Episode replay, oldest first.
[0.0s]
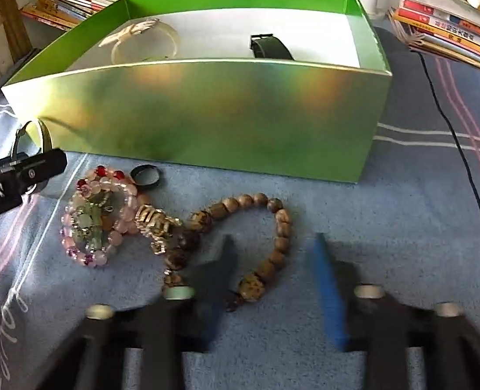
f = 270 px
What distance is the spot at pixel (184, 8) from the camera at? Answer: Roughly 25.8 centimeters
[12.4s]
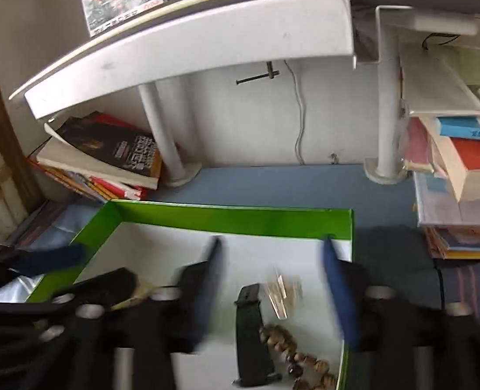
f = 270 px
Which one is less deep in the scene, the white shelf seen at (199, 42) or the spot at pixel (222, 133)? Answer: The white shelf seen at (199, 42)
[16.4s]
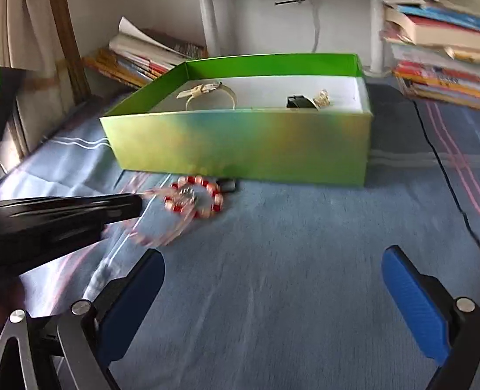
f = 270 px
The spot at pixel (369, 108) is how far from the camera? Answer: Roughly 17.9 centimeters
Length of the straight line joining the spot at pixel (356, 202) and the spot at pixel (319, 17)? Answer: Roughly 46.7 centimeters
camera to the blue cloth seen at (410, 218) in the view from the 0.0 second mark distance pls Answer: Roughly 12.8 centimeters
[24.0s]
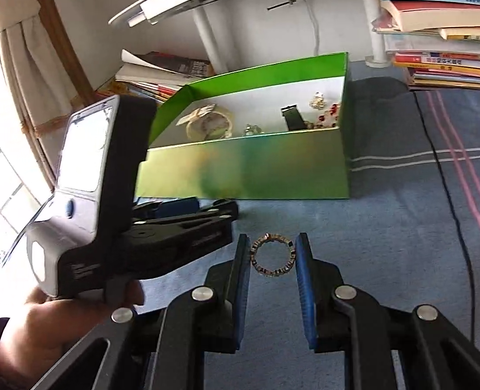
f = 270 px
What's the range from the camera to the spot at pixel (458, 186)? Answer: Roughly 17.9 centimeters
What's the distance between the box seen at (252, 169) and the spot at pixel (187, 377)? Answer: Roughly 19.9 centimeters
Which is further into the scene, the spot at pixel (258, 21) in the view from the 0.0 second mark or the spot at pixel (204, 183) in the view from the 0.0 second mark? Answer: The spot at pixel (258, 21) in the view from the 0.0 second mark
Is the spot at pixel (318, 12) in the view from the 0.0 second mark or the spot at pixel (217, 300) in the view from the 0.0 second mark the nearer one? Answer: The spot at pixel (217, 300) in the view from the 0.0 second mark
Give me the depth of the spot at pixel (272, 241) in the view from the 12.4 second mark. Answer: Roughly 24.9 centimeters
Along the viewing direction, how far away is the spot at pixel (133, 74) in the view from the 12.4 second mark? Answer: Roughly 12.2 centimeters
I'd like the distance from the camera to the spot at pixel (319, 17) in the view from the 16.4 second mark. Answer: Roughly 46.6 centimeters
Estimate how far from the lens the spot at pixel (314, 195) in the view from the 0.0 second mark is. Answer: Roughly 14.5 centimeters
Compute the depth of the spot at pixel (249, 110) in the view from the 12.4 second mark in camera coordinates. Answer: Roughly 42.3 centimeters
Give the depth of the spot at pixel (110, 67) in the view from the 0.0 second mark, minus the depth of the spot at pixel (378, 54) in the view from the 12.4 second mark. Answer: 2.1 centimeters
